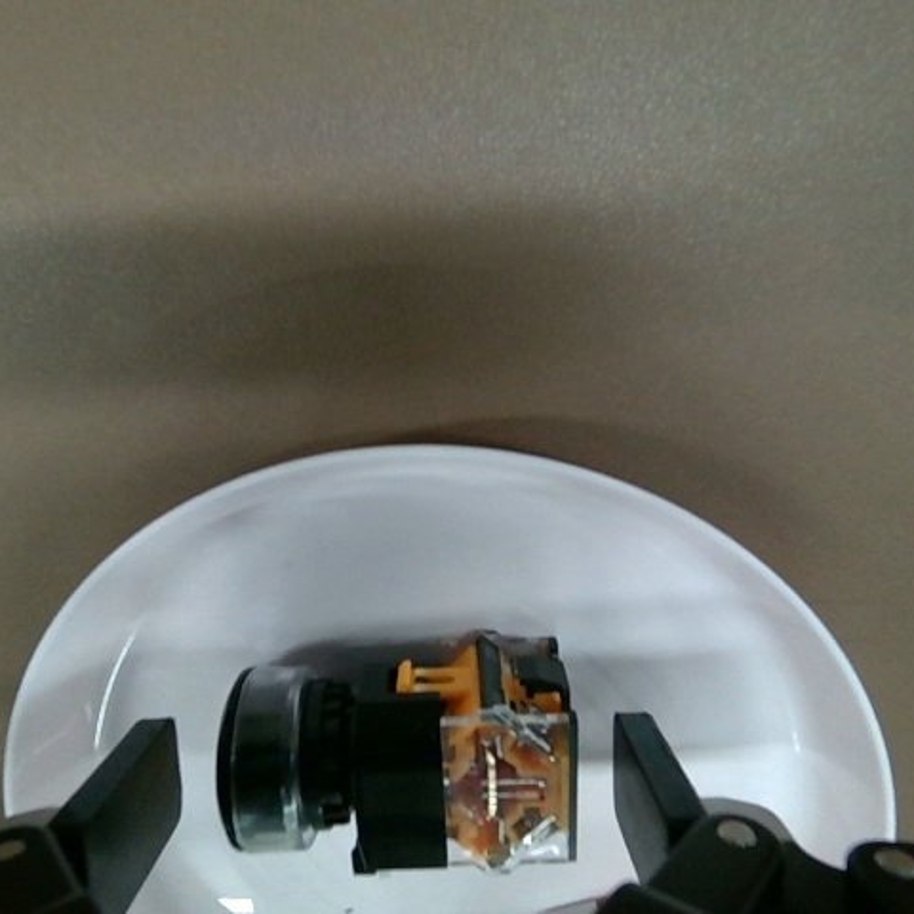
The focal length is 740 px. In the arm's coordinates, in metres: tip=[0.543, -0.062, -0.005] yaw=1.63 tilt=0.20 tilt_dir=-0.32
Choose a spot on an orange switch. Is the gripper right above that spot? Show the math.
Orange switch: pixel (404, 772)
Going straight down, the gripper lands at: (395, 728)
Gap right in the image: about 0.006 m
Gap up in the image: about 0.011 m (as if seen from straight overhead; perspective puts the point's pixel below the landing spot)
Image right, in the arm's axes = (cos(yaw), sin(yaw)) = (cos(1.63), sin(1.63)) = (-0.059, 0.998)
Image up, in the arm's axes = (-sin(yaw), cos(yaw)) = (-0.998, -0.059)
Move = gap right * image right + gap up * image up = 0.006 * (-0.059, 0.998) + 0.011 * (-0.998, -0.059) = (-0.011, 0.005) m
New position = tip + move = (0.543, -0.062) + (-0.011, 0.005) = (0.532, -0.057) m
Length of the move = sqrt((-0.011)^2 + 0.005^2) = 0.012 m
Lined up (within 0.02 m)? 0.012 < 0.02, so yes
